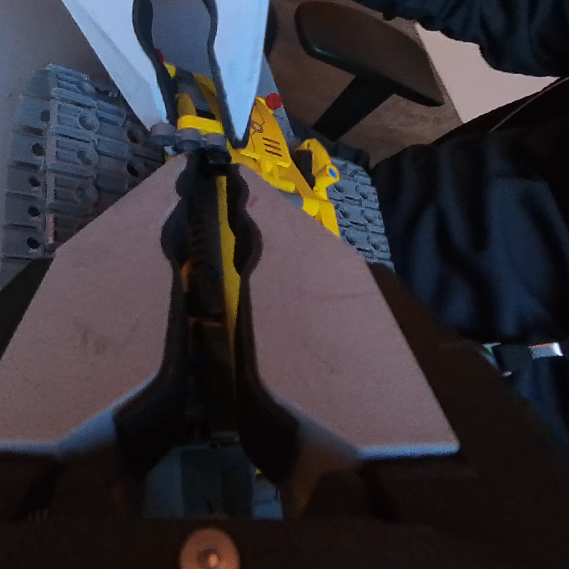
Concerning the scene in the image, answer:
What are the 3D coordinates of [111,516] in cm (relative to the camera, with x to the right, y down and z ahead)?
(-2.0, 2.6, 6.0)

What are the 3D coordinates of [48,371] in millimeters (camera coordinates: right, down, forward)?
(-35, 12, 72)

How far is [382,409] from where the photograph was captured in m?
0.07

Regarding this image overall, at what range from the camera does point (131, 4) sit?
0.426ft

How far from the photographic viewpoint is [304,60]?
5.390 ft

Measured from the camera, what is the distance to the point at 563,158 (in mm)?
326

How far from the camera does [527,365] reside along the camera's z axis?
0.31 metres

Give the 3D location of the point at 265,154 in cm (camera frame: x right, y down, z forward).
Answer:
(-0.7, -4.5, 16.4)

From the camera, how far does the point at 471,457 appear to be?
0.07 meters

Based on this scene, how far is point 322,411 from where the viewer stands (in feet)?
0.24

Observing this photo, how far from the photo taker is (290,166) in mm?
172

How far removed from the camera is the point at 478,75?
2.45 metres
